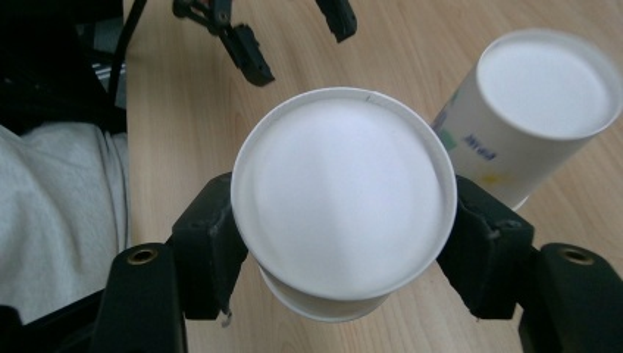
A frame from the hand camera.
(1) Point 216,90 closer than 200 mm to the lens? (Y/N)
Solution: N
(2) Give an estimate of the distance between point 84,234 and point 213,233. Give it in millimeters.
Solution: 276
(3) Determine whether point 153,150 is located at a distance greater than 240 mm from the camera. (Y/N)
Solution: Y
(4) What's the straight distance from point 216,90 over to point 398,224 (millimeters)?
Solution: 333
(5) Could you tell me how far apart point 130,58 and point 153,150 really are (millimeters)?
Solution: 143
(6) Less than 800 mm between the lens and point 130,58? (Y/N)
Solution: Y
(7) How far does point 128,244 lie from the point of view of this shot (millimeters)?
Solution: 304
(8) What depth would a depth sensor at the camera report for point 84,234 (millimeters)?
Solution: 277
